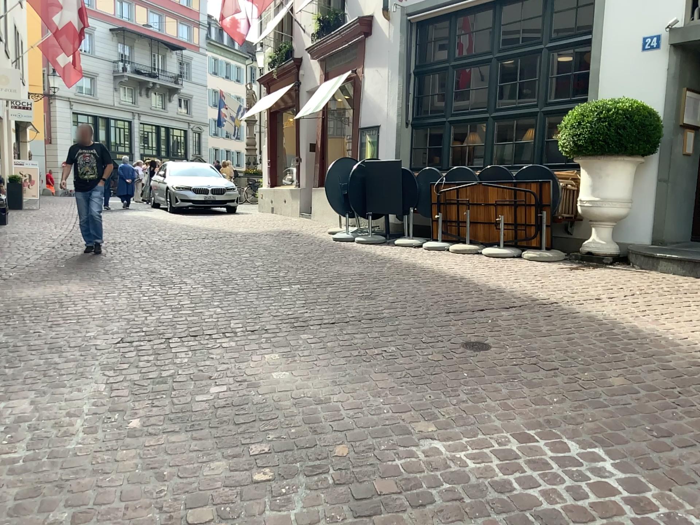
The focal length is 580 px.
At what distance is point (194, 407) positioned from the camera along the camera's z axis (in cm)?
291

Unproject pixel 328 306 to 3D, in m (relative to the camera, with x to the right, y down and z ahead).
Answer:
(-0.13, 0.35, 4.73)

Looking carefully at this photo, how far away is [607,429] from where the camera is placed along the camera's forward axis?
258 cm

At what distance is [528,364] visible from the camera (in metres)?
3.37

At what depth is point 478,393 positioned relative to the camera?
118 inches

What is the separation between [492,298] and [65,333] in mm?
3310

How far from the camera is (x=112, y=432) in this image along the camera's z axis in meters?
2.67

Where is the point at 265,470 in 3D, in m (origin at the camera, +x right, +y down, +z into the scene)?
(-0.32, 0.83, 2.33)

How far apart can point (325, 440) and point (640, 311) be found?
118 inches

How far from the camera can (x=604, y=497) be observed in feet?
6.91

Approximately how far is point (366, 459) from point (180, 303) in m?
2.97

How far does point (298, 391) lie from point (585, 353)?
176cm

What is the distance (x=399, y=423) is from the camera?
2688 mm

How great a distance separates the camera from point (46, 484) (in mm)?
2262

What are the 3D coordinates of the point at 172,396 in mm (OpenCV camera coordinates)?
(-901, 701, 3049)

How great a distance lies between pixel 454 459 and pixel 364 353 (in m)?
1.32

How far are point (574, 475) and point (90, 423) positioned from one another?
215 centimetres

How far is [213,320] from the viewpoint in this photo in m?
4.43
